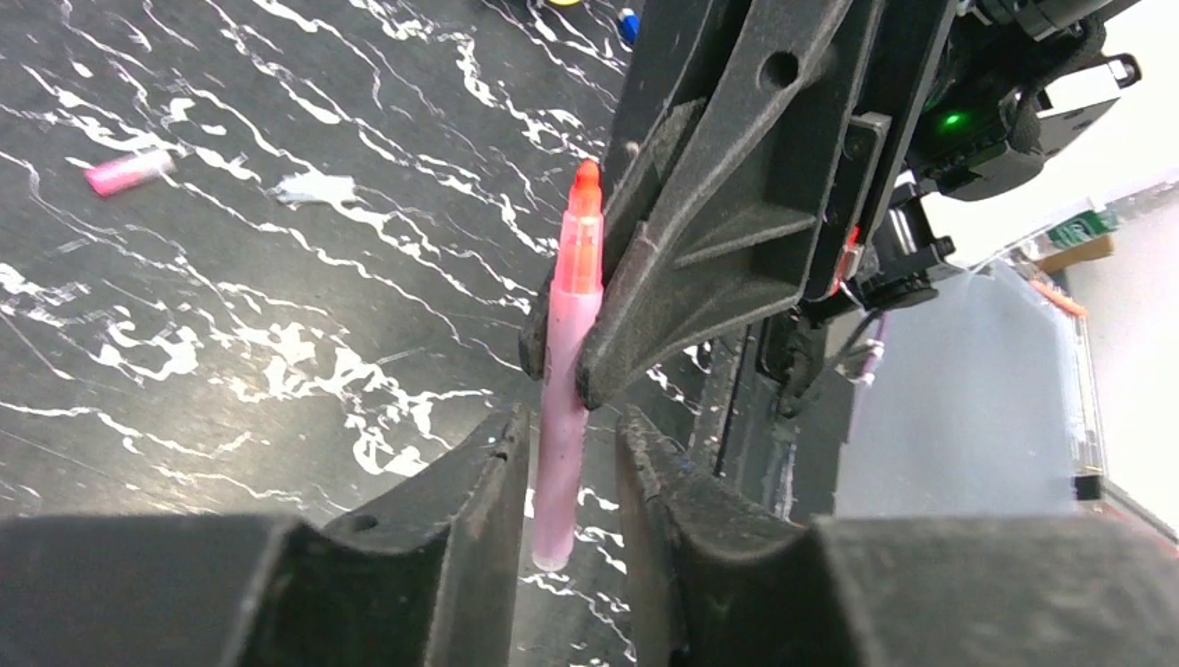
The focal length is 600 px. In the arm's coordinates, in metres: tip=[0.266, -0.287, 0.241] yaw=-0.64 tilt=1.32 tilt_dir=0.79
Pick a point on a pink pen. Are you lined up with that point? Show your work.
Pink pen: pixel (574, 278)
Spot straight below the gripper: (569, 410)
Gap right in the image ≈ -0.018 m
Gap up in the image ≈ 0.015 m
Image right, in the arm's axes = (cos(yaw), sin(yaw)) = (cos(-0.64), sin(-0.64)) = (0.802, -0.597)
Image up, in the arm's axes = (-sin(yaw), cos(yaw)) = (0.597, 0.802)
Move = gap right · image right + gap up · image up = -0.018 · (0.802, -0.597) + 0.015 · (0.597, 0.802) = (-0.005, 0.023) m
Target = tip + move = (0.266, -0.287) + (-0.005, 0.023) = (0.261, -0.264) m
Length of the move = √((-0.005)² + 0.023²) = 0.024 m
Lined up (within 0.02 m)? 0.024 ≥ 0.02, so no
